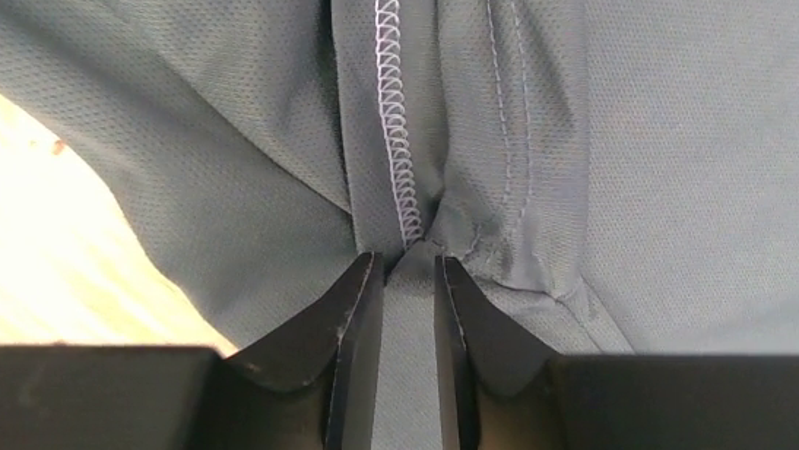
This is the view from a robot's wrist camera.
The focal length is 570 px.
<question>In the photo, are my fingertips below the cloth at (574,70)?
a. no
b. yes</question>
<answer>b</answer>
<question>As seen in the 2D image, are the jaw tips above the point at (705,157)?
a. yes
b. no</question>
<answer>b</answer>
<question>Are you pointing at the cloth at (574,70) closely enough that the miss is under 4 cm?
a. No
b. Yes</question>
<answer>a</answer>
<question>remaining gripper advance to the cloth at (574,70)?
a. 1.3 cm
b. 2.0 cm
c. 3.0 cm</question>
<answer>c</answer>
